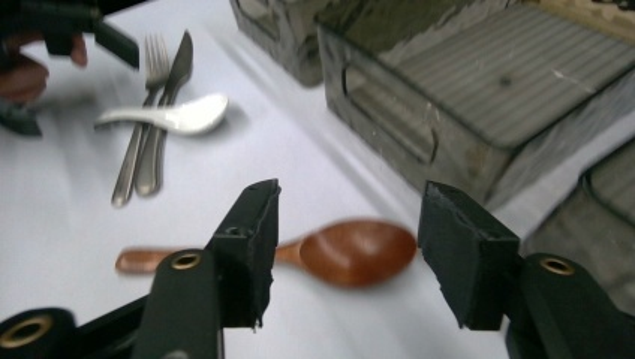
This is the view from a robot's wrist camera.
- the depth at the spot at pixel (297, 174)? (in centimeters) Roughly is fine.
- It's about 24 cm away.
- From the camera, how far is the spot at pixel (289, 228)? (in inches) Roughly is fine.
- Around 8 in.
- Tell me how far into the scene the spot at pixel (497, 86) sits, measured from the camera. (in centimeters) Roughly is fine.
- Its depth is about 26 cm.
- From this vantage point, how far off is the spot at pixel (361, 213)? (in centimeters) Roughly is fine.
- 21 cm from the camera.
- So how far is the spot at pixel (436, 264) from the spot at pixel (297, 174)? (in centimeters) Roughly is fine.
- Close to 15 cm.
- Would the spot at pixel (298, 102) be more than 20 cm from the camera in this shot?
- Yes
